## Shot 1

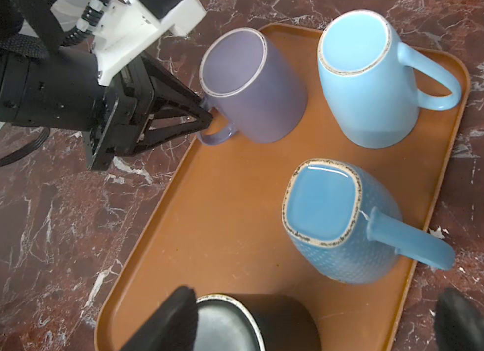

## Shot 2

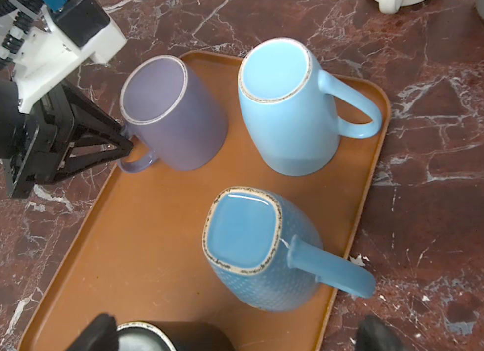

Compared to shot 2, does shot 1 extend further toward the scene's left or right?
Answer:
left
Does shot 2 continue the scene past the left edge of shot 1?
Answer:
no
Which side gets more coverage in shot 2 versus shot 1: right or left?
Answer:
right
